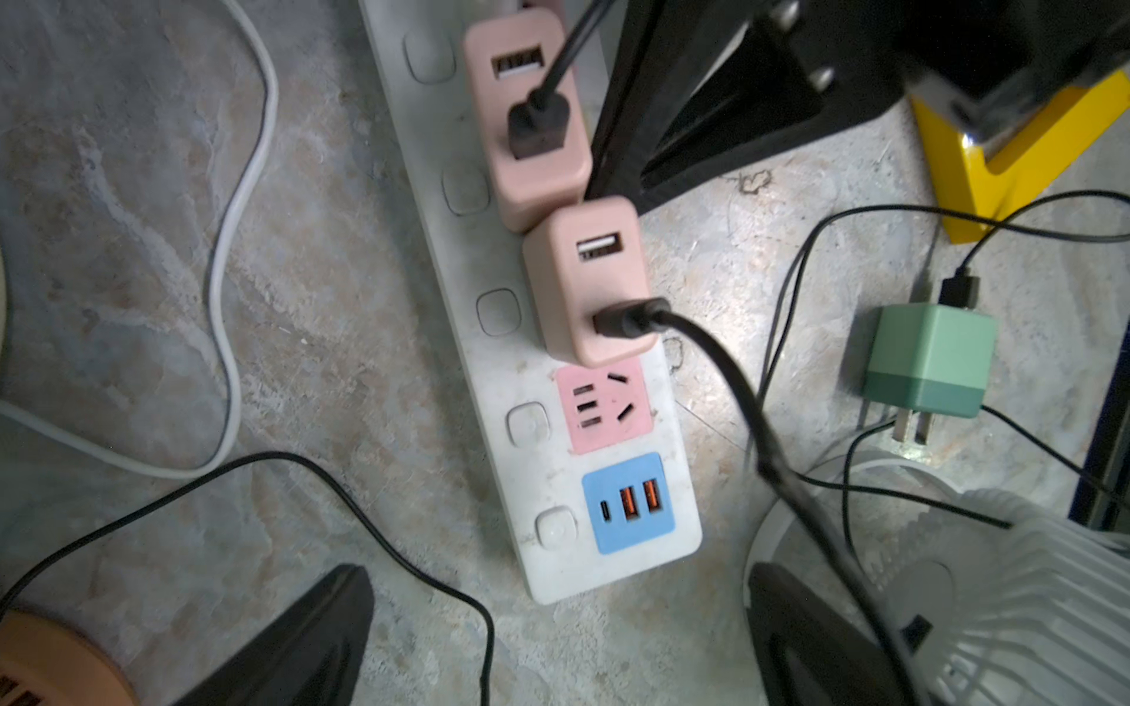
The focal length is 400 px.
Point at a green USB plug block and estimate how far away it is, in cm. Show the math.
Pixel: (931, 351)
Edge pixels: (921, 411), (940, 305)
Span in pixels = sqrt((940 - 921)**2 + (411 - 305)**2) = 108 px
Real span ~ 4.6 cm
Distance from the camera = focal length * real span / span in pixels = 400 * 4.6 / 108 = 17.0 cm
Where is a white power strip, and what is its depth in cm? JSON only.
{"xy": [574, 496], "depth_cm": 15.7}
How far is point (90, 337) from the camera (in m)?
0.16
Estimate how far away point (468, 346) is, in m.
0.15
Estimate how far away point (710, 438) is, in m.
0.20
